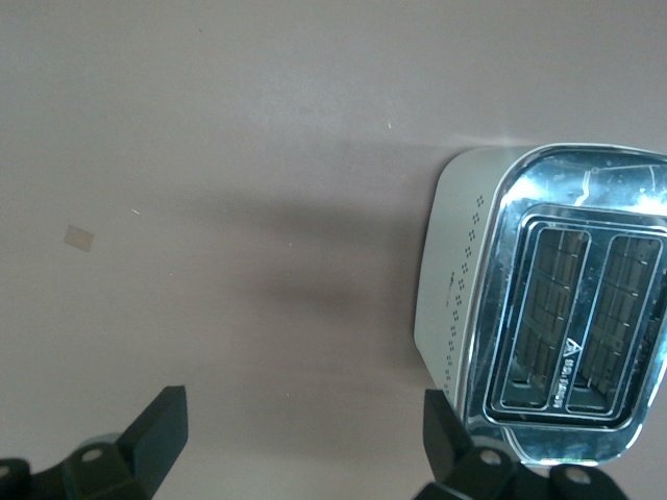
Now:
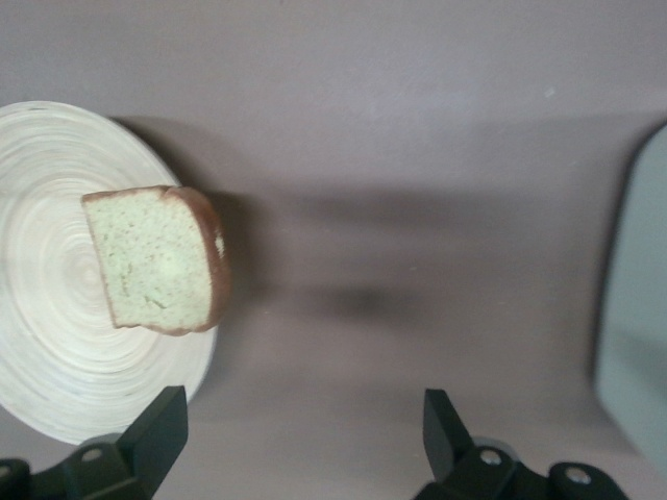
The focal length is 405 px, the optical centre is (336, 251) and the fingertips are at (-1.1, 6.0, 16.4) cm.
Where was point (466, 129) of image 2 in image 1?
[333, 144]
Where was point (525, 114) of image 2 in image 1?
[374, 138]
